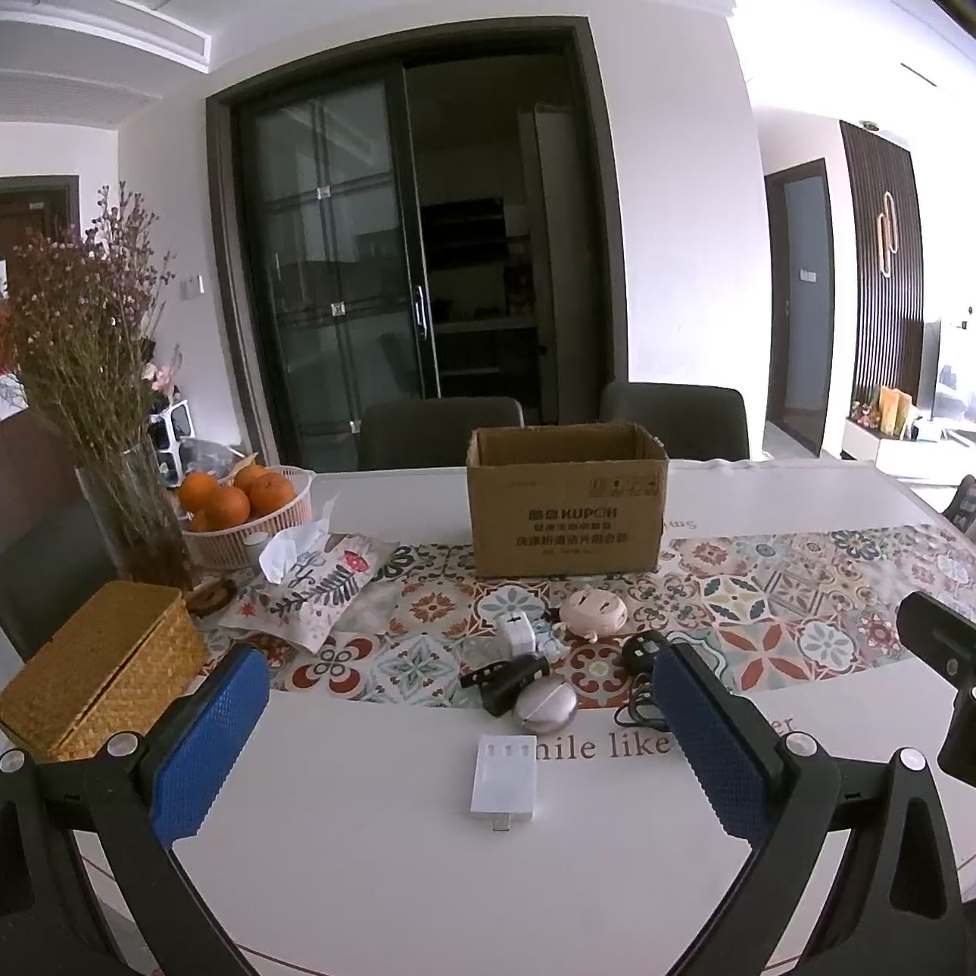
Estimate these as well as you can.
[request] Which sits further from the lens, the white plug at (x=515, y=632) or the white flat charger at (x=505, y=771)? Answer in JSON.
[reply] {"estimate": "white plug"}
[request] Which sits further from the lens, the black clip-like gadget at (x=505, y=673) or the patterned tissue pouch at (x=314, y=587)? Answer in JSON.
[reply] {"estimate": "patterned tissue pouch"}
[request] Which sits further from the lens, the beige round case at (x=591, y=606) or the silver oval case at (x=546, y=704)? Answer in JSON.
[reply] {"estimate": "beige round case"}
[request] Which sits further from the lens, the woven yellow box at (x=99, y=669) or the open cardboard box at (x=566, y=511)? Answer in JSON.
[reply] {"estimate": "open cardboard box"}
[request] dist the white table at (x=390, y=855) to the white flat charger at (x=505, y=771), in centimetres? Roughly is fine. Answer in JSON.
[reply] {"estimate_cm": 11}
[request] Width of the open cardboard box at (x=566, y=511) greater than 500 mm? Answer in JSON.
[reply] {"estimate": false}
